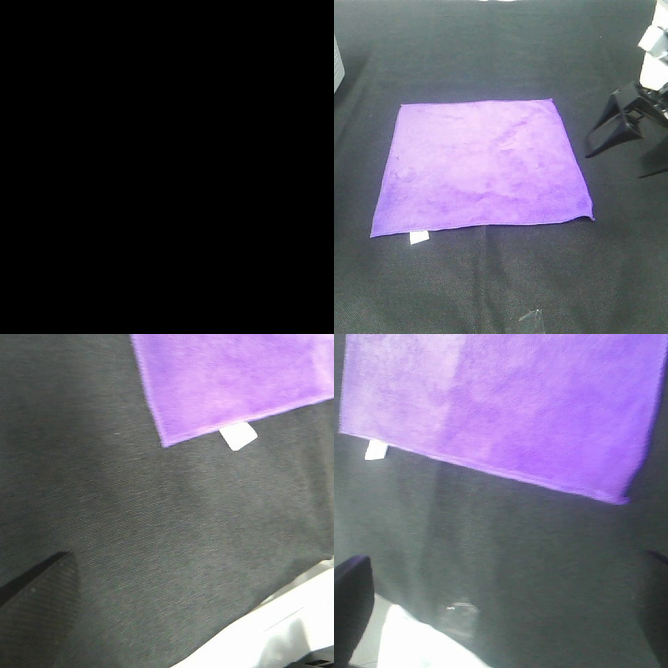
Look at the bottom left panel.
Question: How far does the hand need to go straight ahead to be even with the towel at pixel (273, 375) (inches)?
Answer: 9 inches

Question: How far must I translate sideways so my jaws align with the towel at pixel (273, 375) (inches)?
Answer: Right: 2 inches

